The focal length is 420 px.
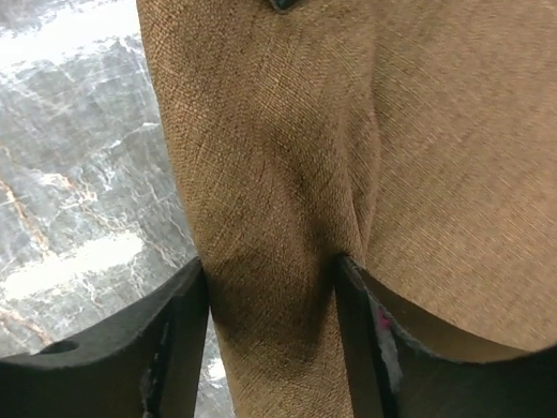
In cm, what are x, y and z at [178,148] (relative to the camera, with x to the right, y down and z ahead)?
(-3.0, -1.8, 12.3)

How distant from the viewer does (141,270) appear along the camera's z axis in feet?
0.494

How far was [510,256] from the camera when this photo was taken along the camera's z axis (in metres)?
0.174

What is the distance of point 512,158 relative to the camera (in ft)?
0.536

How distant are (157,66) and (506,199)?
0.140 meters

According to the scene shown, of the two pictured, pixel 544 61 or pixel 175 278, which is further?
pixel 544 61

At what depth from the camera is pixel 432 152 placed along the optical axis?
0.157 meters

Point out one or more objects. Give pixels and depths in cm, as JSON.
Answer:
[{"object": "napkin", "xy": [451, 145], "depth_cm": 15.8}]

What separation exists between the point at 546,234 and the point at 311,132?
0.117m

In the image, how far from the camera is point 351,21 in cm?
13.0

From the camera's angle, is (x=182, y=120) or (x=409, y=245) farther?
(x=409, y=245)

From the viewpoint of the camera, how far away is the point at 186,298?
109 mm

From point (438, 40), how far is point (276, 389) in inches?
5.26

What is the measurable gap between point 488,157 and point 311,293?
0.089 m

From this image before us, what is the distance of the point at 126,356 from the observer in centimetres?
6.8

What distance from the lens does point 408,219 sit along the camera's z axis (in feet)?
0.533

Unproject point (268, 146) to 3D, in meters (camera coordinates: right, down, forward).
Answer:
(-0.003, -0.019, 0.127)

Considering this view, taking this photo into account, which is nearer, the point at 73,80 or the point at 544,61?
the point at 73,80
